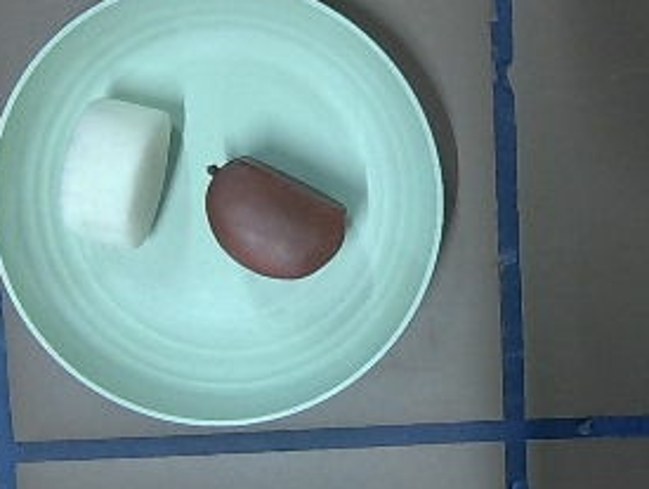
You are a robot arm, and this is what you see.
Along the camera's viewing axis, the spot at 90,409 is 54 centimeters out.
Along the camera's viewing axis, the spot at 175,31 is 50 centimeters out.
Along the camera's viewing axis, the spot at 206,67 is 50 centimeters out.
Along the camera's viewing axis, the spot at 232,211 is 47 centimeters out.
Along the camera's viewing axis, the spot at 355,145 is 50 centimeters out.
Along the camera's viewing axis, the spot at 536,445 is 53 centimeters out.
